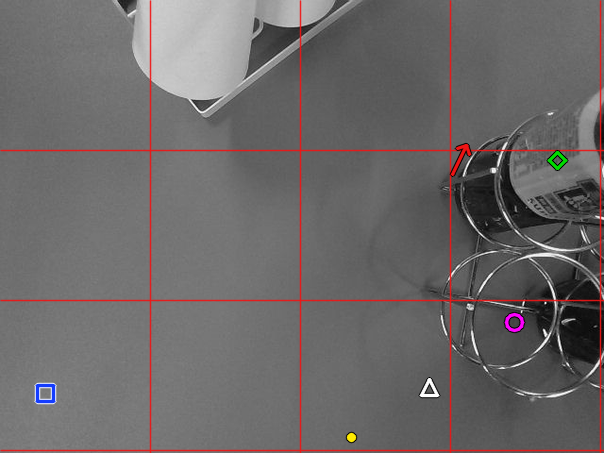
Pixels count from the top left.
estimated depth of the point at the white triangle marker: 37.3 cm
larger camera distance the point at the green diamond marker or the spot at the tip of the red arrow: the spot at the tip of the red arrow
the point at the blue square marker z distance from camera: 36.6 cm
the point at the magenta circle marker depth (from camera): 37.5 cm
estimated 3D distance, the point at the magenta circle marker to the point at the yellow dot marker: 17.0 cm
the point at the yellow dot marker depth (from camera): 37.0 cm
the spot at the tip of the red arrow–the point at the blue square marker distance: 41.3 cm
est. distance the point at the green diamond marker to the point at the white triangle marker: 23.2 cm
